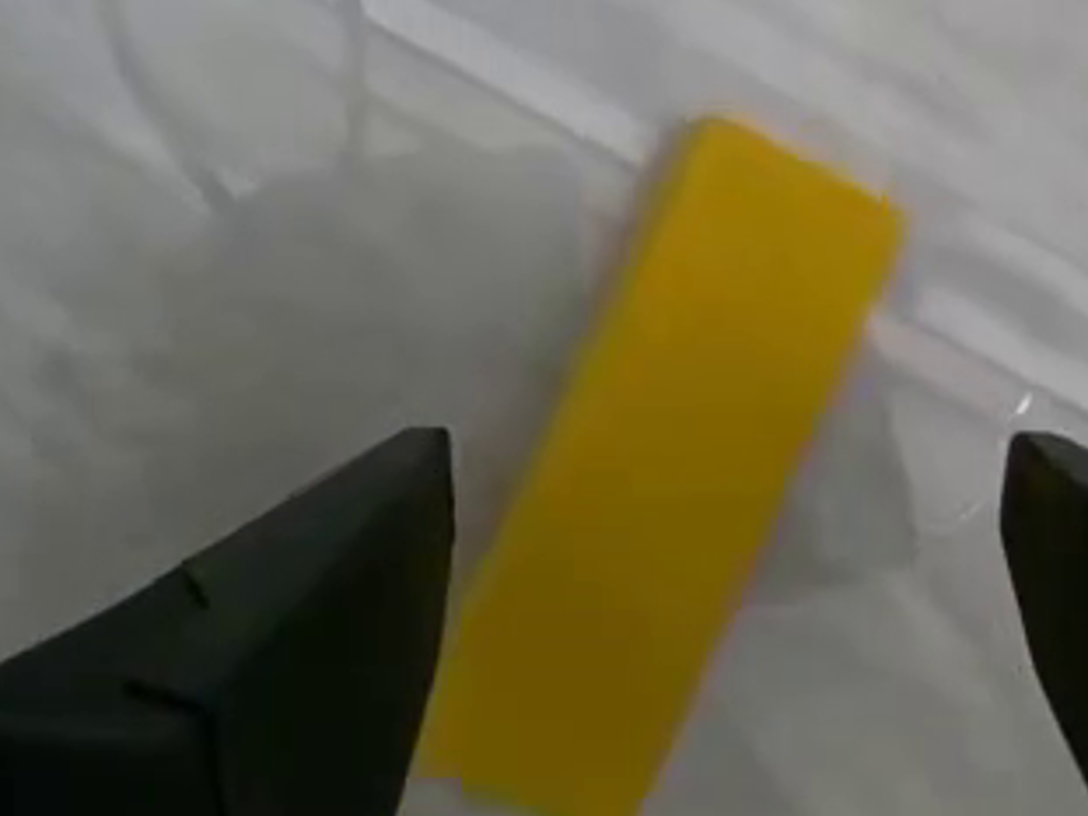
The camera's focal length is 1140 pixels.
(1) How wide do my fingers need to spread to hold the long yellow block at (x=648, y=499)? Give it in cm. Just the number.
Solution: 2.6
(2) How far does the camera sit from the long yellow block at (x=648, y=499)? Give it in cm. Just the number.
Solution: 12.3
